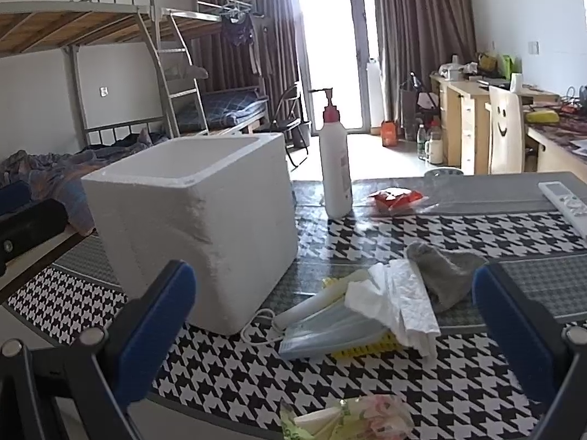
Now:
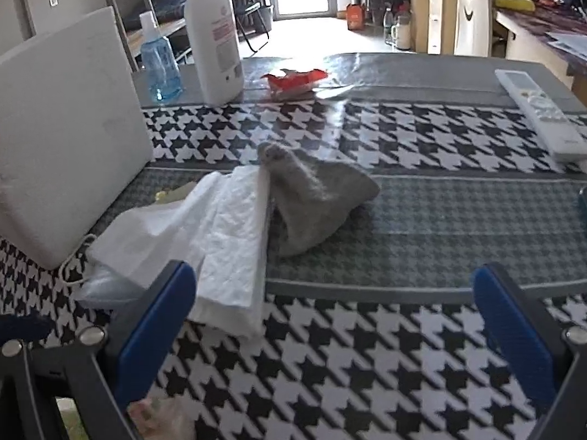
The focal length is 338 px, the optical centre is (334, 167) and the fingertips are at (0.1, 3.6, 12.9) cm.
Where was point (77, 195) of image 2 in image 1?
[257, 277]
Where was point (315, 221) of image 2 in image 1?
[456, 288]
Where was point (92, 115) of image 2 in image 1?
[270, 214]
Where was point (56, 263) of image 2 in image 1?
[238, 329]
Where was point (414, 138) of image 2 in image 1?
[493, 238]
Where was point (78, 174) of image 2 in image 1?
[260, 261]
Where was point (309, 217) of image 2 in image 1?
[452, 286]
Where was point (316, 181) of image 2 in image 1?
[453, 265]
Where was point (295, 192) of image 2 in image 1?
[439, 272]
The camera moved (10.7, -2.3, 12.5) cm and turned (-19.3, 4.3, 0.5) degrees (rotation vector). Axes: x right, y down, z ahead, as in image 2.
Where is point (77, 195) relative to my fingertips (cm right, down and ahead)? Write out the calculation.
Match in image 1: (257, 277)
Lens distortion: too large to triangulate
Depth ≈ 21.7 cm
Right of the camera ≈ -21.1 cm
Down from the camera ≈ 2.3 cm
From the fingertips = (right, down, depth) − fingertips = (-21.1, 2.3, 21.7) − (0.1, 3.6, 12.9) = (-21.2, -1.3, 8.8) cm
Would closing now pinch that exact spot? no
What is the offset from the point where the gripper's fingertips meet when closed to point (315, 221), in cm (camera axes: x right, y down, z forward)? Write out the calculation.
Match in image 1: (456, 288)
Lens distortion: too large to triangulate
Depth ≈ 20.5 cm
Right of the camera = (x − centre x) × depth ÷ focal length = (315 − 334) × 20.5 ÷ 338 = -1.2 cm
Down from the camera = (y − centre y) × depth ÷ focal length = (221 − 167) × 20.5 ÷ 338 = 3.3 cm
From the fingertips = (right, down, depth) − fingertips = (-1.2, 3.3, 20.5) − (0.1, 3.6, 12.9) = (-1.3, -0.3, 7.6) cm
Would closing now pinch that exact spot? no
